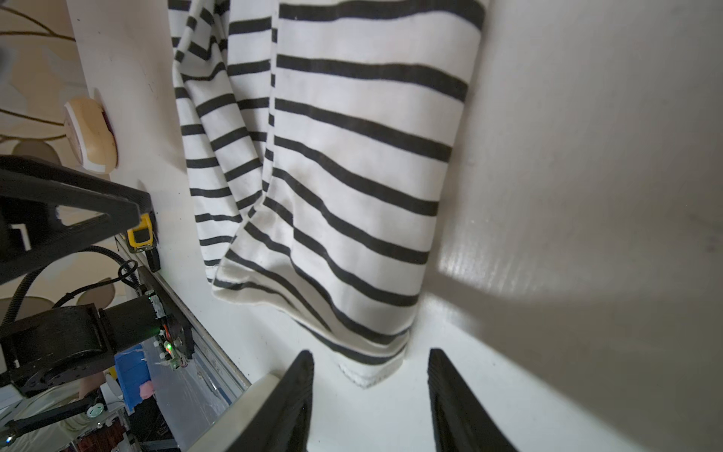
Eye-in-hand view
<question>How far across, left or right, is the black-striped cloth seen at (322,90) from the jaws? Roughly is fine. Tell me briefly.</question>
<answer>Roughly 2 centimetres left.</answer>
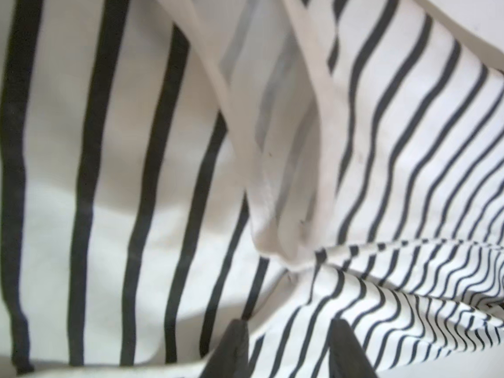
<question>How far across, left or right, is the black-striped cloth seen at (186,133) from the jaws? Roughly is fine. Tell me briefly.</question>
<answer>Roughly 4 centimetres left.</answer>
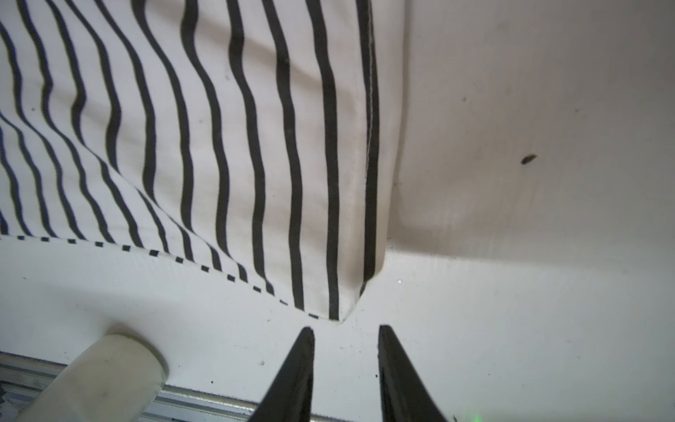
<question>How far across, left or right, is the black-striped cloth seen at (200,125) from the jaws? Roughly is fine. Tell me briefly.</question>
<answer>Roughly 7 centimetres left.</answer>
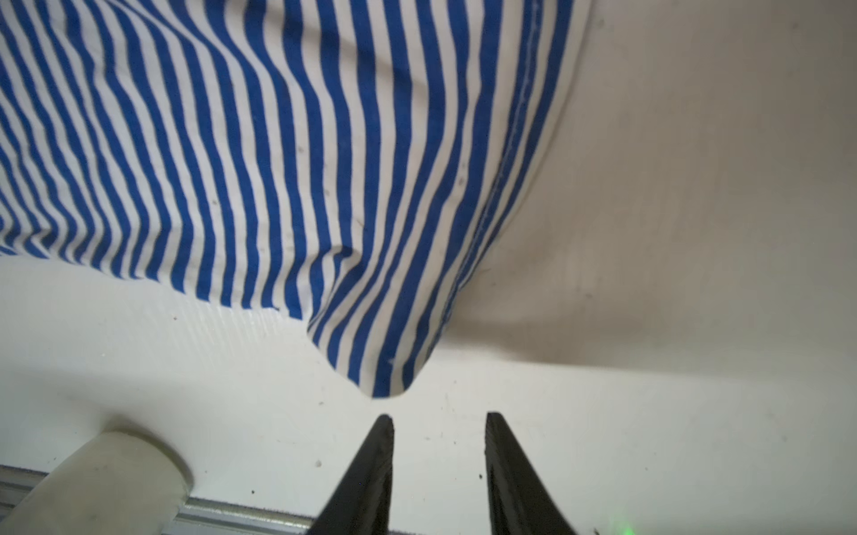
<question>How far across, left or right, is the cloth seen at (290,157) from the jaws? Roughly is fine. Tell me briefly.</question>
<answer>Roughly 5 centimetres left.</answer>
